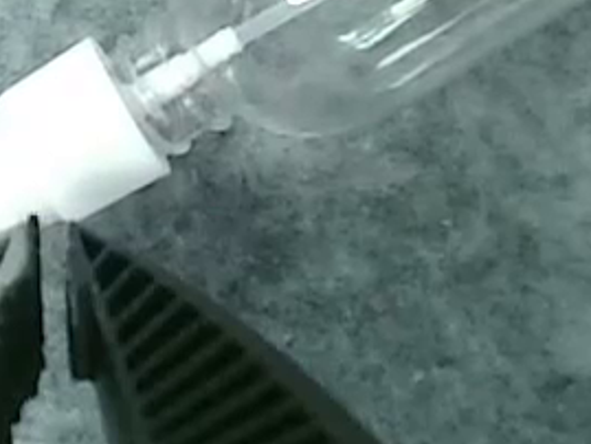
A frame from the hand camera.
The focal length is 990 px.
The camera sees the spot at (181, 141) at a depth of 5.2 inches.
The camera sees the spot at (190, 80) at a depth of 5.0 inches.
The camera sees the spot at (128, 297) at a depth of 4.5 inches.
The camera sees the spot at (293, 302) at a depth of 5.7 inches.
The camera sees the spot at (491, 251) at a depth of 5.8 inches.
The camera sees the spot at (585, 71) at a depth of 5.9 inches.
